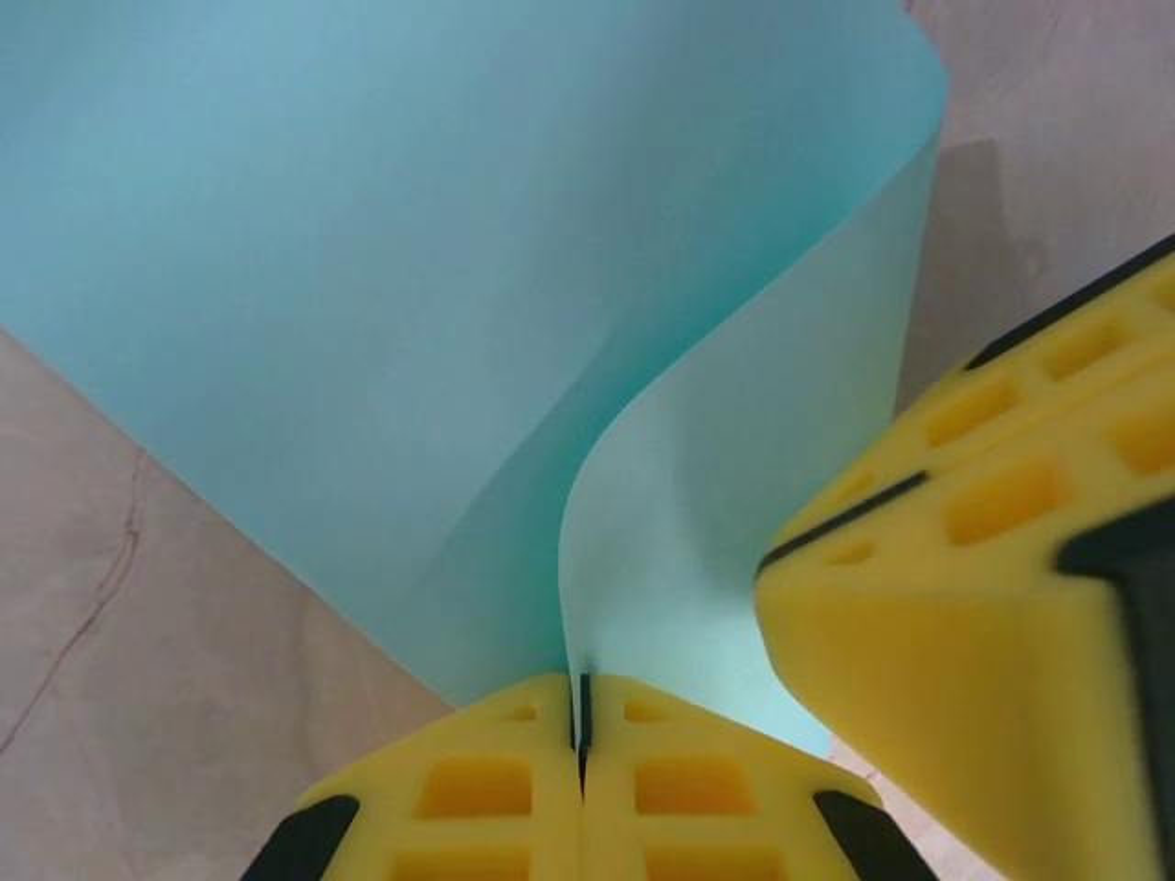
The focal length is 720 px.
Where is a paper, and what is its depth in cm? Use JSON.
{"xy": [364, 256], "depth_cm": 7.5}
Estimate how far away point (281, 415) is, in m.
0.075
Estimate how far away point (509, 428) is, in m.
0.084
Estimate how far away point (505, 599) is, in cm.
8.8
